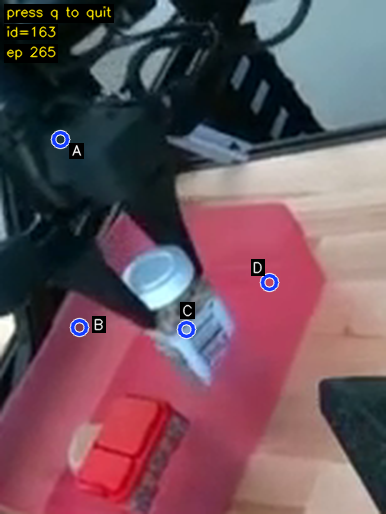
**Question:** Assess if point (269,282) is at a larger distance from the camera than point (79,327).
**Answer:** no

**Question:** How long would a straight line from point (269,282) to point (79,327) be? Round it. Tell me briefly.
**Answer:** They're about 18 cm apart.

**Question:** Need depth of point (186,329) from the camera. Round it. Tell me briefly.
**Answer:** About 49 cm from the camera.

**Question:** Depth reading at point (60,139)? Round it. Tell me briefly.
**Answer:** About 44 cm from the camera.

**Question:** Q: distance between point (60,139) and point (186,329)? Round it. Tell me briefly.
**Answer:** I'd say 14 cm.

